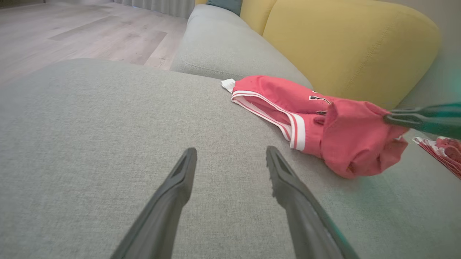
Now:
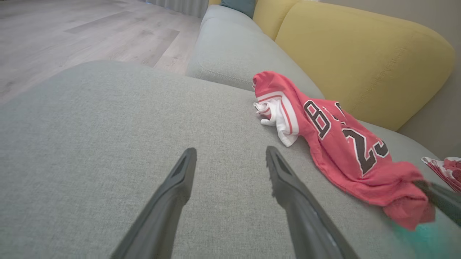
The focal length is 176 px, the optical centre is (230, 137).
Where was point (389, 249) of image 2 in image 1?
[379, 230]
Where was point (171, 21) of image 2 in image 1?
[158, 23]
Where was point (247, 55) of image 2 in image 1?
[232, 49]
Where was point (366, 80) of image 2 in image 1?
[353, 65]
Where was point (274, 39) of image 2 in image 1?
[262, 34]
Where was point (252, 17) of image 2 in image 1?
[239, 14]
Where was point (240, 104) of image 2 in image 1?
[220, 93]
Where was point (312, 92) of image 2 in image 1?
[300, 81]
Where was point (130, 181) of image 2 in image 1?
[91, 173]
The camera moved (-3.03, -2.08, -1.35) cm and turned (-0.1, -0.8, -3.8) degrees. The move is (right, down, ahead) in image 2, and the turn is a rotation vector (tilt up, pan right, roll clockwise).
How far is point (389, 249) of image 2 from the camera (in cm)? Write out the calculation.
In image 1: (379, 230)
Lens distortion: too large to triangulate
Estimated depth ~ 21.2 cm
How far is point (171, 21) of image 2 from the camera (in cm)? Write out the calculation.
In image 1: (158, 23)
Lens distortion: small
With the camera's turn undone = (158, 23) rotated by (0.1, 0.8, 3.8) degrees = (168, 19)
Parallax in x = 168 - 171 = -3 px, too small to triangulate
Estimated depth ~ 234.1 cm
